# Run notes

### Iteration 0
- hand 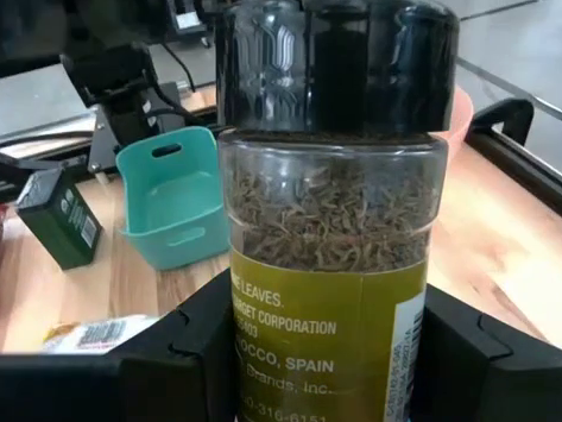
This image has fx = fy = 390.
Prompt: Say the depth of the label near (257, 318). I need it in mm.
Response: Roughly 68 mm


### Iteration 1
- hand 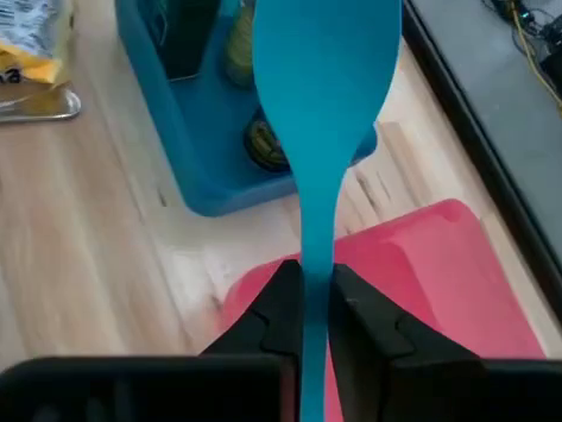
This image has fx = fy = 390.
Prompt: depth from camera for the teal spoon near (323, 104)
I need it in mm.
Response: Roughly 94 mm

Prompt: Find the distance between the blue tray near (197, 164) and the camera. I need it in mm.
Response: Roughly 201 mm


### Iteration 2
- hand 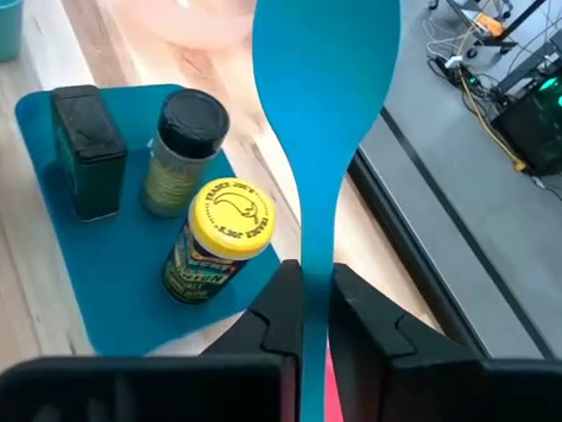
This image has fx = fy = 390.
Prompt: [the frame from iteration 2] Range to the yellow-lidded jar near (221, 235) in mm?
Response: Roughly 210 mm


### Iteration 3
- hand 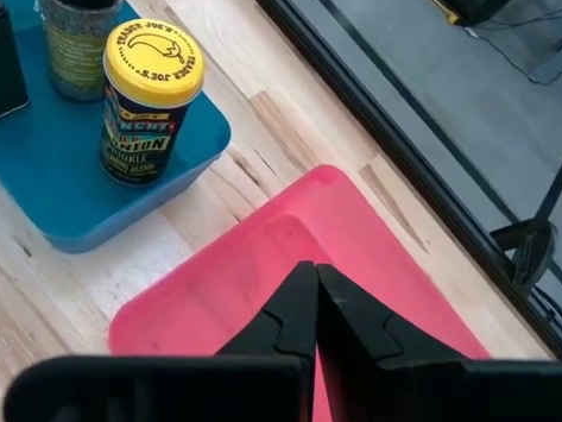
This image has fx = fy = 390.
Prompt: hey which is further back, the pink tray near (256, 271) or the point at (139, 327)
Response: The pink tray near (256, 271)


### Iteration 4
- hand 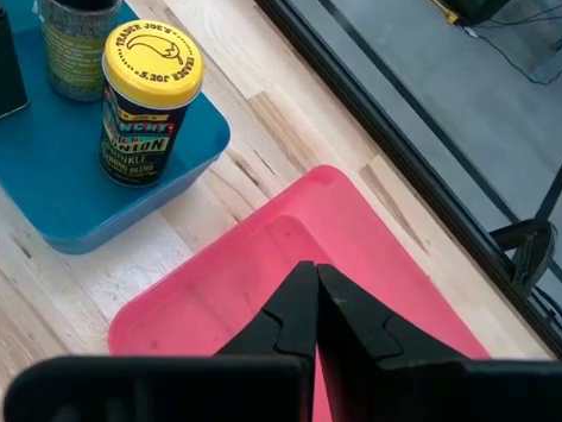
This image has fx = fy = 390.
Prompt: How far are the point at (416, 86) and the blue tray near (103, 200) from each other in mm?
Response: Roughly 1987 mm

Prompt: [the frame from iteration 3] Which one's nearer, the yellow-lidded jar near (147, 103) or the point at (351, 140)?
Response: The yellow-lidded jar near (147, 103)

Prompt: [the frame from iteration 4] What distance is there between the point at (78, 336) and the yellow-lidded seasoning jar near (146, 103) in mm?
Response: Roughly 147 mm

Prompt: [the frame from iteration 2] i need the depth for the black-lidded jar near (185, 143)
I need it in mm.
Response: Roughly 246 mm

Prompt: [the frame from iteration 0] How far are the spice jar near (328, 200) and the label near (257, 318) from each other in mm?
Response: Roughly 25 mm

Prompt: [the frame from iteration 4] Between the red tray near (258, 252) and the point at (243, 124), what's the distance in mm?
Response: Roughly 117 mm

